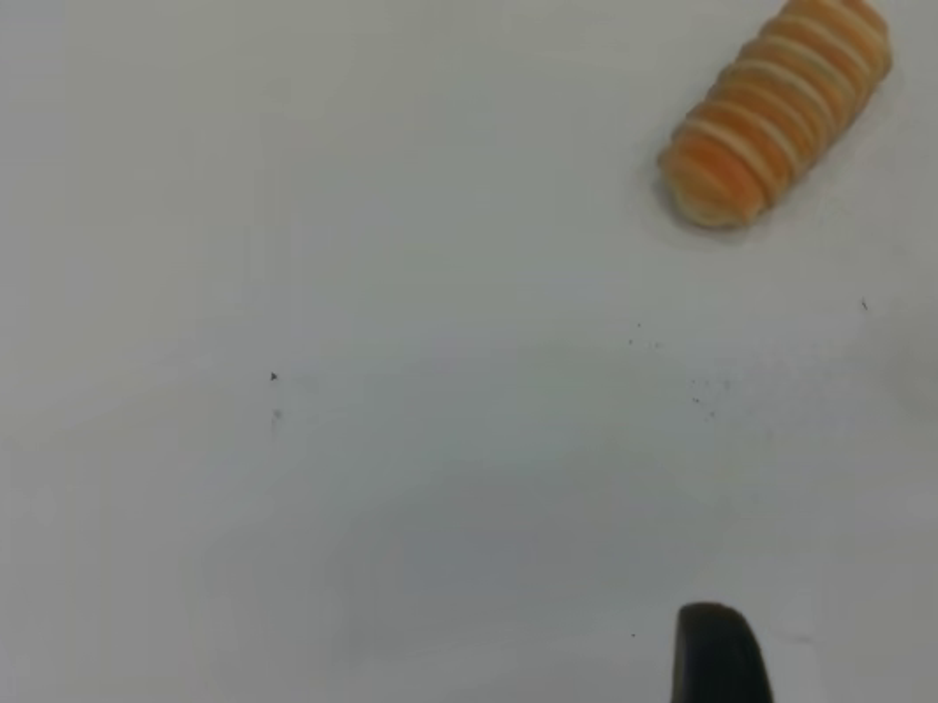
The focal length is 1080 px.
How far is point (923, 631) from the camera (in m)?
0.43
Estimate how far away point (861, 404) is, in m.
0.47
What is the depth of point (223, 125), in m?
0.56
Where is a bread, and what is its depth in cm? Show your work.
Pixel: (801, 80)
Edges: (729, 66), (822, 152)
Size in pixels = √((822 - 729)² + (152 - 66)²) = 127 px
True size ≈ 6.1 cm
Distance from the camera = focal length × true size / size in pixels = 1080 × 6.1 / 127 = 51.9 cm
